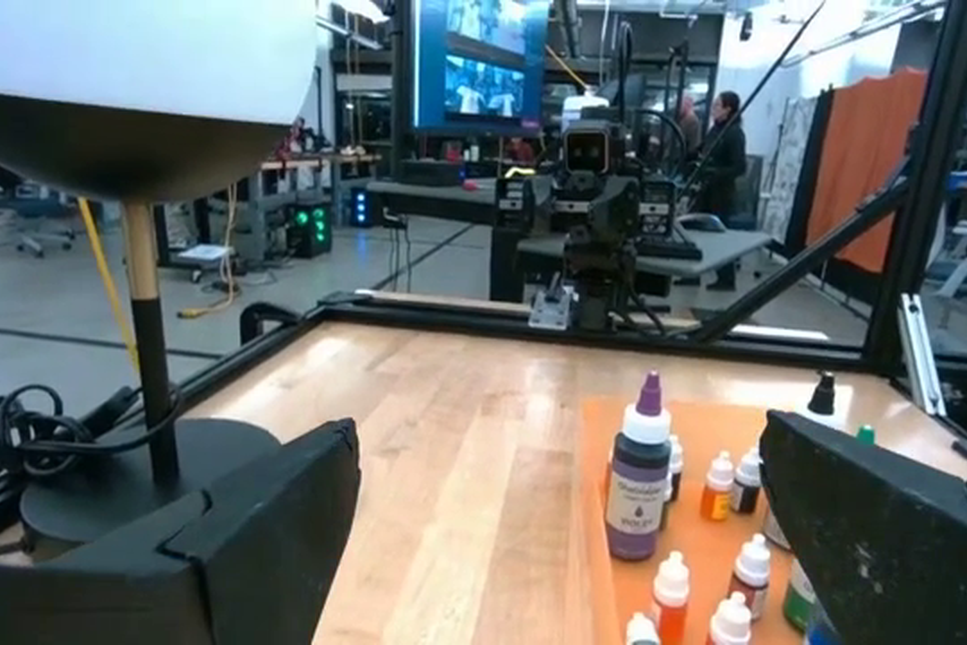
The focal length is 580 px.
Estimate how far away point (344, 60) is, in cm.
428.3
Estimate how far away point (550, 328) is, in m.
0.77
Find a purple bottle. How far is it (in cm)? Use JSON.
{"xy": [643, 475], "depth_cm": 35.0}
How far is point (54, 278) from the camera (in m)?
3.50
